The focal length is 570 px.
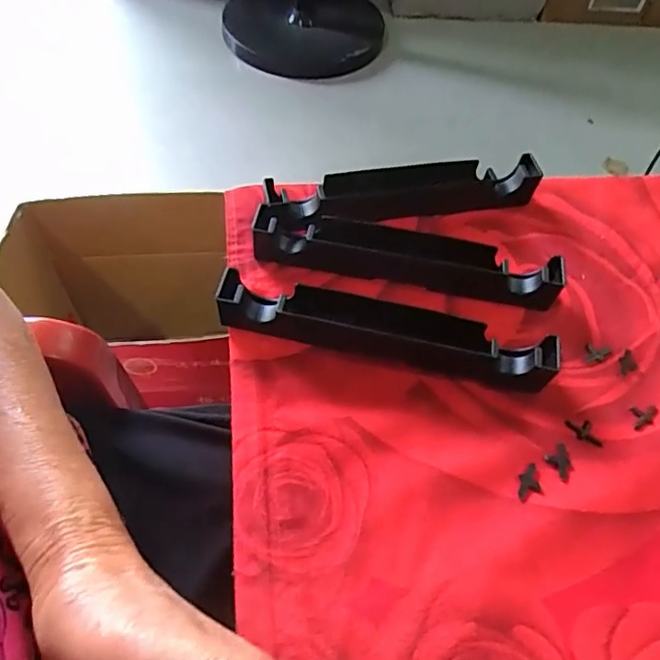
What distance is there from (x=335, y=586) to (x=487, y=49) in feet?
4.846

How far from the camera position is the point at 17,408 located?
24.6 centimetres

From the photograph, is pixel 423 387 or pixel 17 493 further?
pixel 423 387

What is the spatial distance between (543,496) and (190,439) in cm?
22.2

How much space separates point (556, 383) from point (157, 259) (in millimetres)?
591

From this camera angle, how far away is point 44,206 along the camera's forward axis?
0.675m

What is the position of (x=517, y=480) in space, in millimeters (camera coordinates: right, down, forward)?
(101, 81, 307)

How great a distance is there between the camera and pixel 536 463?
312mm

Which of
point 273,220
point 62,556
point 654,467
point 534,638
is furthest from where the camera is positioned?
point 273,220

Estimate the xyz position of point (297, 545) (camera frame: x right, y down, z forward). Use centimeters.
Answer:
(-1.6, 10.7, 28.1)

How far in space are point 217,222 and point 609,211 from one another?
488 millimetres

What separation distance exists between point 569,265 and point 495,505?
0.607 ft

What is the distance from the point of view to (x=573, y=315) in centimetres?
37.1

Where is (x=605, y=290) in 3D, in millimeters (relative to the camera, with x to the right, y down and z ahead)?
(188, -27, 386)

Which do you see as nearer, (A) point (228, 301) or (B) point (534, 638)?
(B) point (534, 638)

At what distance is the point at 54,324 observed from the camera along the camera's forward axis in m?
0.359

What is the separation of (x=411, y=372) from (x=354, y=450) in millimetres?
61

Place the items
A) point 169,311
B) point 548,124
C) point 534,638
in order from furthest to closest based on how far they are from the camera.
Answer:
point 548,124, point 169,311, point 534,638

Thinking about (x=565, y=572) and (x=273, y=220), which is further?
(x=273, y=220)

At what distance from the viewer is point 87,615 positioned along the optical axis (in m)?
0.173

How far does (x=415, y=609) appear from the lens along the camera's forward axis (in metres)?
0.269

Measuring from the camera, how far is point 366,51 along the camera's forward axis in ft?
4.714

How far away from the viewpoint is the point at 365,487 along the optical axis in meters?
0.302
